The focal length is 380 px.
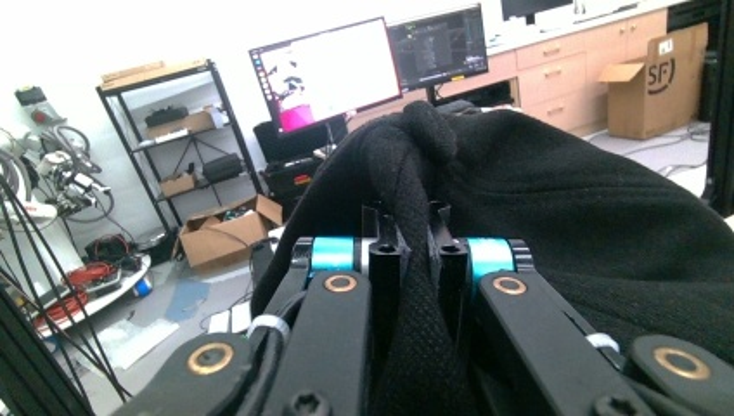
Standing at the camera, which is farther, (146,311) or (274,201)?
(274,201)

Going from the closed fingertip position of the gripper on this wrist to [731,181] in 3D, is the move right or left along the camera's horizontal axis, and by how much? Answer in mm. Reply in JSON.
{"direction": "right", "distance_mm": 1165}

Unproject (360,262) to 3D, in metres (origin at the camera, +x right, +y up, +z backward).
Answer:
(-0.001, -0.012, -0.085)

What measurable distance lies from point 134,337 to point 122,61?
1.82 meters

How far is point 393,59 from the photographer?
1.69 m

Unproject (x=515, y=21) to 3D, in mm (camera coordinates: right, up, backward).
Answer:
(1209, 1524, -3056)

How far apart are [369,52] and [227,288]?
147.9cm

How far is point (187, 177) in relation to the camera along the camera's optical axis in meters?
2.68

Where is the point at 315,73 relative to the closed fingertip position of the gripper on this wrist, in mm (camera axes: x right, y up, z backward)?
(-226, 574, -1472)

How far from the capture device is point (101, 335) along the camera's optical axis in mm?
1964

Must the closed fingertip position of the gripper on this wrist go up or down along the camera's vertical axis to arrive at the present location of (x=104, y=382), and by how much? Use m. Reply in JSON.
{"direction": "down", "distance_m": 0.759}

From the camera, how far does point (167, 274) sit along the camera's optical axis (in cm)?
251.8

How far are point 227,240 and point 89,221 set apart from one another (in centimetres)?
113.9

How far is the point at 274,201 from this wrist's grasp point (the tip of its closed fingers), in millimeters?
2701

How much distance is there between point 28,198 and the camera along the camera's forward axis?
204.7 centimetres

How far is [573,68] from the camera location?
2779mm

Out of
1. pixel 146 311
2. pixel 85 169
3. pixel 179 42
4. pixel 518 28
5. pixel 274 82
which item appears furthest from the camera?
pixel 518 28

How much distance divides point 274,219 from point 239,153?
0.71 m

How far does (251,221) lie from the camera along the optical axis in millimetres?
2317

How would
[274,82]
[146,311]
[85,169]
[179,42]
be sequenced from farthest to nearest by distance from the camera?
[179,42]
[85,169]
[146,311]
[274,82]

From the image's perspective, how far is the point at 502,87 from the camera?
8.951ft

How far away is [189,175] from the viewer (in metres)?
2.69

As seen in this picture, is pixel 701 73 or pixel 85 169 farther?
pixel 701 73

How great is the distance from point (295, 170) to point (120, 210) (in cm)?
132.1

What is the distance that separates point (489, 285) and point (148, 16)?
10.215ft

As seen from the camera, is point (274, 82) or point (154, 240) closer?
point (274, 82)

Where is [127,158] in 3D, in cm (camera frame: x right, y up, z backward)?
(-171.0, 35.1, -265.9)
